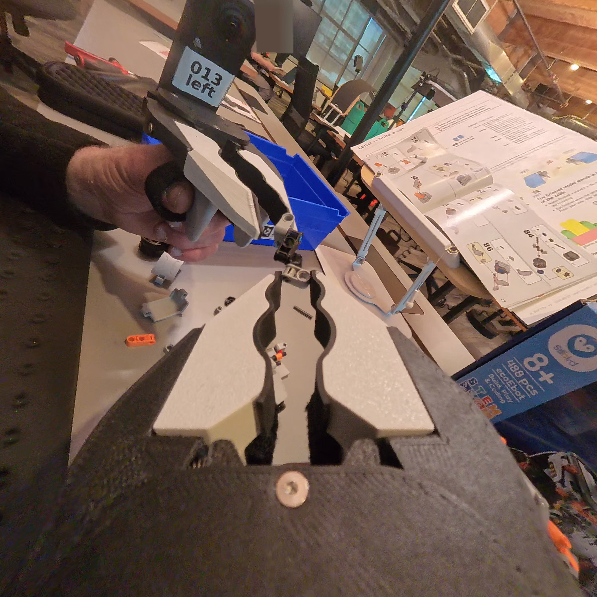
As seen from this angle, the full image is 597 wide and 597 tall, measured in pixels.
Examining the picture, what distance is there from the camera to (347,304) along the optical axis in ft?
0.348

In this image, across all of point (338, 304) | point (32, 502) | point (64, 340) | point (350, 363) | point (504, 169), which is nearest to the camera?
point (350, 363)

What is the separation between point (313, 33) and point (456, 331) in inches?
217.85

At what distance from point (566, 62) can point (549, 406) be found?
7.667m

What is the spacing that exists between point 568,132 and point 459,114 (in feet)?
0.565

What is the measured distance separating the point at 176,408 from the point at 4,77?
8.776ft

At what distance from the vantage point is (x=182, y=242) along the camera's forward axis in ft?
0.784

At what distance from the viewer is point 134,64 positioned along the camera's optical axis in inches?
31.99

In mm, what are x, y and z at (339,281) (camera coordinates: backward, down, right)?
(-517, -31, 77)

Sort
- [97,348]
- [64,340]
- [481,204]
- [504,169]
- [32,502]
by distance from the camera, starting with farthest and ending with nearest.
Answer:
[504,169] → [481,204] → [97,348] → [64,340] → [32,502]

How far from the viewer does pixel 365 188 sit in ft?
9.128

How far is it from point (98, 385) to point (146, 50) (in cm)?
129.8

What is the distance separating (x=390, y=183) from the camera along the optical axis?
17.46 inches

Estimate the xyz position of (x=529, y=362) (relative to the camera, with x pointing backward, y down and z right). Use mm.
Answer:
(-301, 70, 252)

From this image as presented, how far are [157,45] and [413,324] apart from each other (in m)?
1.459

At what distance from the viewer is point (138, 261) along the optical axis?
0.315 meters

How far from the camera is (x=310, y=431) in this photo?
0.280m

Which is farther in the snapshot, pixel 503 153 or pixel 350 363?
pixel 503 153

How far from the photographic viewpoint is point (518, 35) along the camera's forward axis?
4903 millimetres

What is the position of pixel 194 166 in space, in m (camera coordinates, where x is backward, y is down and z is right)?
(-0.158, -0.076, -0.060)

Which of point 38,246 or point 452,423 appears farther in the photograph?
point 38,246

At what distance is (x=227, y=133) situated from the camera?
20.9cm

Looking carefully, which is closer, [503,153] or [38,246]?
[38,246]
